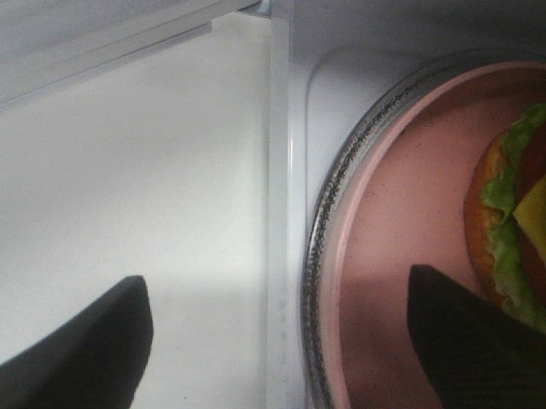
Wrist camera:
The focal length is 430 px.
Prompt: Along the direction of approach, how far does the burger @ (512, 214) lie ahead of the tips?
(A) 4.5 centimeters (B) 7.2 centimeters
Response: (A) 4.5 centimeters

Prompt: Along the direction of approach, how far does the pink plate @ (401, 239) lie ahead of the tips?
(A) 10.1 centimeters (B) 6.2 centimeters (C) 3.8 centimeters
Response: (B) 6.2 centimeters

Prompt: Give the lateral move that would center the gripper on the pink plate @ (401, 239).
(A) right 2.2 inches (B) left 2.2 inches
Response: (A) right 2.2 inches

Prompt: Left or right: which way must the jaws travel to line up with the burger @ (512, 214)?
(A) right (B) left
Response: (A) right

